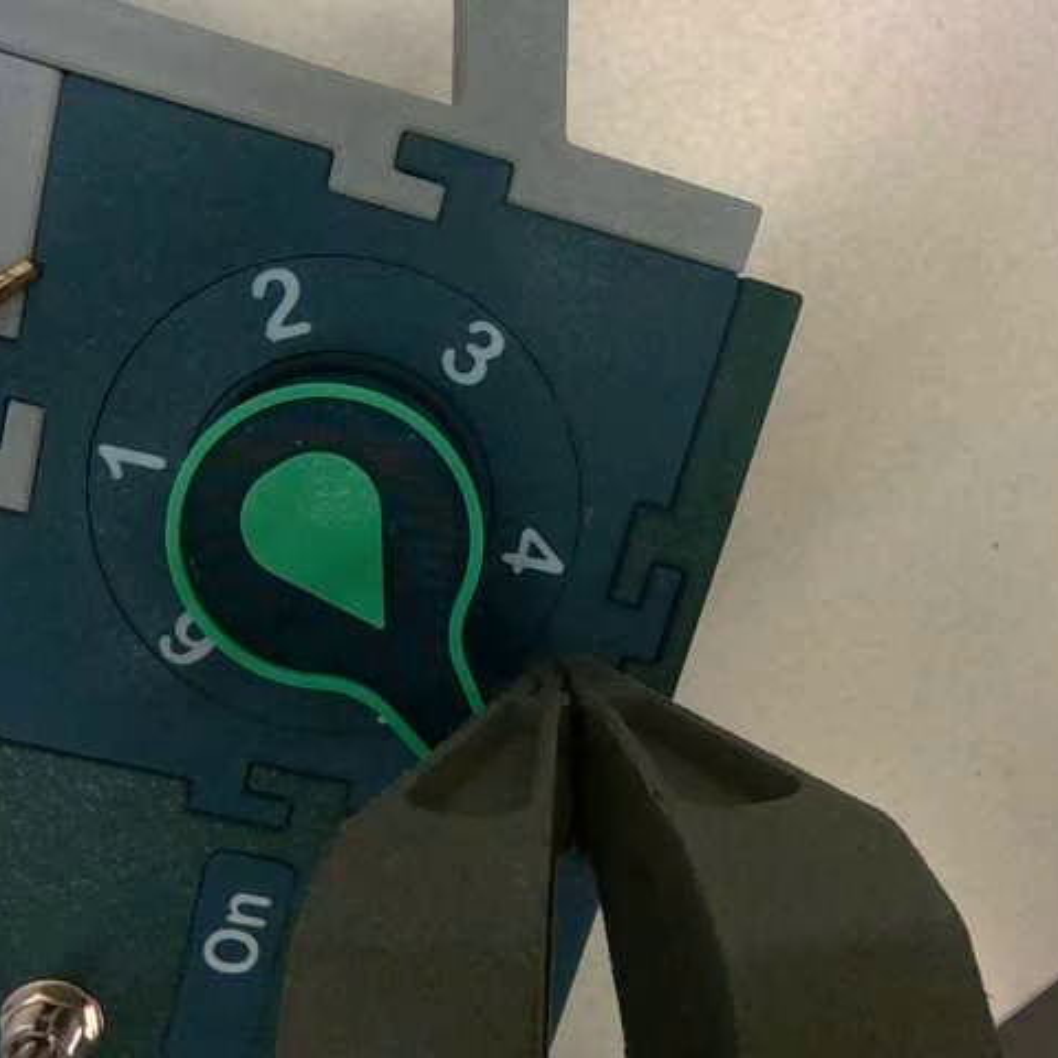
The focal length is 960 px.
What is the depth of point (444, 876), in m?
0.08
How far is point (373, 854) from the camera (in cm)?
8.0
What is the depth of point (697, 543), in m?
0.15
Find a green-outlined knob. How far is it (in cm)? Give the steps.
Position in the image: (325, 530)
Opposite edges: (182, 465), (471, 606)
Size in the image = √((471 - 182)² + (606 - 465)²) = 322 px
Real size ≈ 4.2 cm
Depth = focal length · real size / size in the image = 960 · 4.2 / 322 = 12.5 cm
